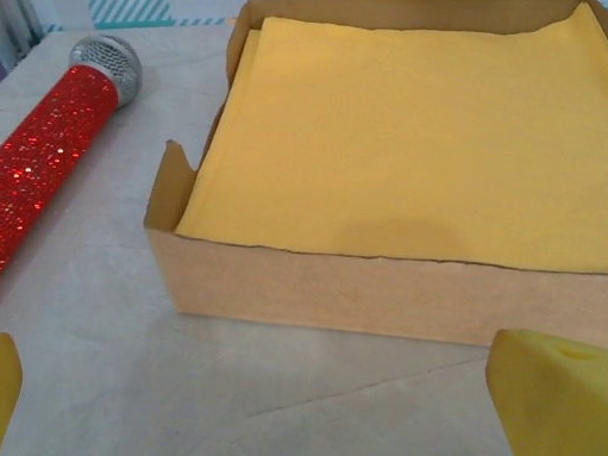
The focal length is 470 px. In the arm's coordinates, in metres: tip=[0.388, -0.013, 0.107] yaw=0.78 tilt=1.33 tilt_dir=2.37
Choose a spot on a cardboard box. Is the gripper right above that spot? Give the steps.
Cardboard box: at (401, 298)
Going straight down, the gripper lands: below the picture
Offset right in the picture ≈ 0.049 m
Offset up in the picture ≈ 0.050 m
Picture right, in the arm's axes = (cos(yaw), sin(yaw)) = (cos(0.78), sin(0.78)) = (0.711, 0.703)
Picture up, in the arm's axes = (-sin(yaw), cos(yaw)) = (-0.703, 0.711)
Move = offset right * picture right + offset up * picture up = 0.049 * (0.711, 0.703) + 0.050 * (-0.703, 0.711) = (0.000, 0.070) m
Goal = tip + move = (0.388, -0.013) + (0.000, 0.070) = (0.388, 0.057) m
Length of the move = sqrt(0.000^2 + 0.070^2) = 0.070 m
Lined up (within 0.02 m)? 0.070 >= 0.02, so no
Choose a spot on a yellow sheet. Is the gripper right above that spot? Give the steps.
Yellow sheet: at (414, 144)
Going straight down, the gripper lands: below the picture
Offset right in the picture ≈ 0.078 m
Offset up in the picture ≈ 0.140 m
Picture right, in the arm's axes = (cos(yaw), sin(yaw)) = (cos(0.78), sin(0.78)) = (0.711, 0.703)
Picture up, in the arm's axes = (-sin(yaw), cos(yaw)) = (-0.703, 0.711)
Move = offset right * picture right + offset up * picture up = 0.078 * (0.711, 0.703) + 0.140 * (-0.703, 0.711) = (-0.043, 0.154) m
Goal = tip + move = (0.388, -0.013) + (-0.043, 0.154) = (0.345, 0.141) m
Length of the move = sqrt((-0.043)^2 + 0.154^2) = 0.160 m
Lined up (within 0.02 m)? 0.160 >= 0.02, so no
